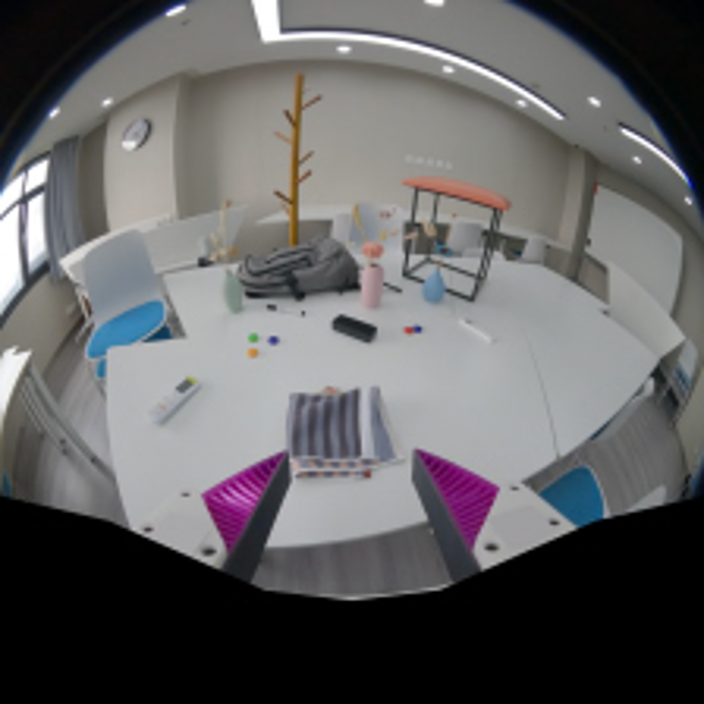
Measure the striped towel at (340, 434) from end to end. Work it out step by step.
True size ≈ 20.0 cm
Opposite edges: (287, 439), (387, 430)
Apparent size = √((387 − 287)² + (439 − 430)²) = 100 px
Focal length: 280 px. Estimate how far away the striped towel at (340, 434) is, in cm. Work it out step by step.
Distance = focal length × true size ÷ apparent size = 280 × 20.0 ÷ 100 = 56.0 cm
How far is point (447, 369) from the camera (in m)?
0.721
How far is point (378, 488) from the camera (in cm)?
44.9
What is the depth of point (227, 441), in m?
0.499
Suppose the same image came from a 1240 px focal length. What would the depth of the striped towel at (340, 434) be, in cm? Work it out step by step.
Distance = focal length × true size ÷ apparent size = 1240 × 20.0 ÷ 100 = 248.0 cm
